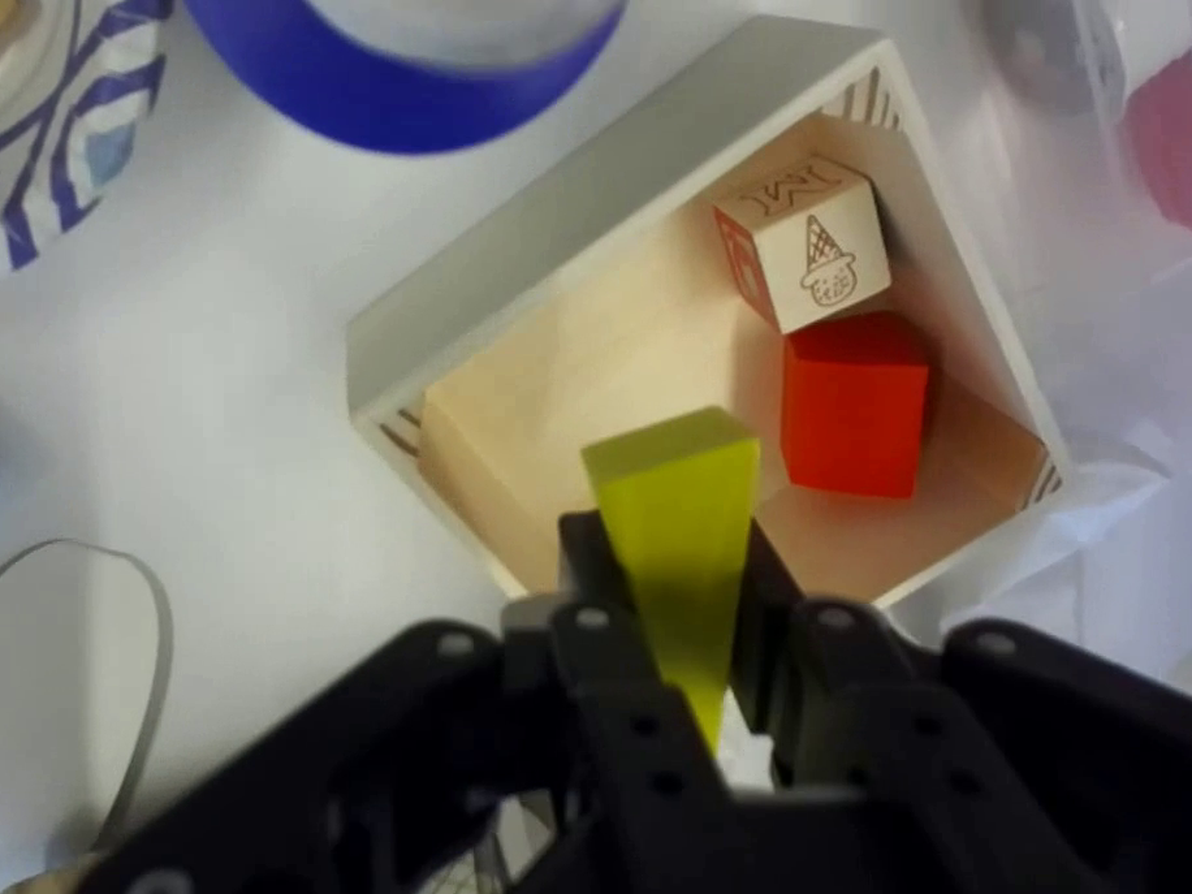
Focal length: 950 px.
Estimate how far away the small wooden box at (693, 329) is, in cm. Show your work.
Real size ≈ 14.1 cm
Edge pixels: (566, 159), (894, 597)
Apparent size = √((894 − 566)² + (597 − 159)²) = 547 px
Depth = focal length × real size ÷ apparent size = 950 × 14.1 ÷ 547 = 24.5 cm
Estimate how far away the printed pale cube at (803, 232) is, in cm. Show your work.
Real size ≈ 3.9 cm
Edge pixels: (777, 173), (839, 311)
Apparent size = √((839 − 777)² + (311 − 173)²) = 151 px
Depth = focal length × real size ÷ apparent size = 950 × 3.9 ÷ 151 = 24.5 cm
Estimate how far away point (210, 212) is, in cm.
24.1
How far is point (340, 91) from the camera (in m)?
0.10
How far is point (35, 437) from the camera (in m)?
0.26
